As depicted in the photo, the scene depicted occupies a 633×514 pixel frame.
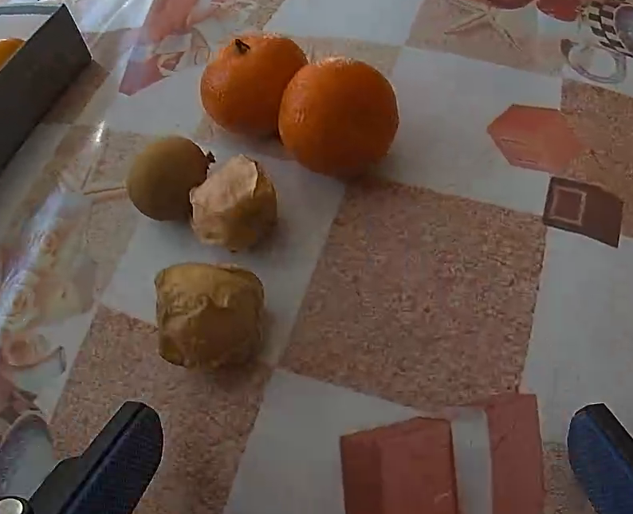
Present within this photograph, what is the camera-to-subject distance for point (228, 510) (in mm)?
113

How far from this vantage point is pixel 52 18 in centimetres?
18.1

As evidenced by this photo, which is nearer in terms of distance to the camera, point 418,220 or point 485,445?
point 485,445

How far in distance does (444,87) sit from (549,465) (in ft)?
0.43

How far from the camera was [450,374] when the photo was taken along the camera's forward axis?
0.397ft

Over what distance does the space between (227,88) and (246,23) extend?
2.91 inches

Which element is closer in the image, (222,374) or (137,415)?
(137,415)

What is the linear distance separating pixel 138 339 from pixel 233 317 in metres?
0.04

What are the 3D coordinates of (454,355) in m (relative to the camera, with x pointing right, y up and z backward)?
(0.036, -0.026, -0.123)

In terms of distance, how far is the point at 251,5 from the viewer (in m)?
0.21

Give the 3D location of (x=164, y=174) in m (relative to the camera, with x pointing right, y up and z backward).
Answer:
(-0.046, 0.025, -0.142)

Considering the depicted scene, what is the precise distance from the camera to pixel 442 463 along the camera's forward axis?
111 millimetres

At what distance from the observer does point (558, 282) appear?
12.7 centimetres

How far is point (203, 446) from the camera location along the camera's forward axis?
0.12 metres

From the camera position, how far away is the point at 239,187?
130 mm

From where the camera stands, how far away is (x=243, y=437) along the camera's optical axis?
0.12 metres

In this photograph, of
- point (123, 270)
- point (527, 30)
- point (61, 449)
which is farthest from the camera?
point (527, 30)

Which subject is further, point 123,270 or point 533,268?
point 123,270

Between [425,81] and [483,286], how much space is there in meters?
0.08

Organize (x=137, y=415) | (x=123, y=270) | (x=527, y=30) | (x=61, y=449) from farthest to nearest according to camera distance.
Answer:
1. (x=527, y=30)
2. (x=123, y=270)
3. (x=61, y=449)
4. (x=137, y=415)

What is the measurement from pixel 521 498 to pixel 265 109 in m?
0.13

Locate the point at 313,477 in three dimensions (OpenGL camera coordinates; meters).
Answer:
(-0.002, -0.055, -0.114)

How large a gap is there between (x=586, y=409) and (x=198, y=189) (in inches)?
4.58
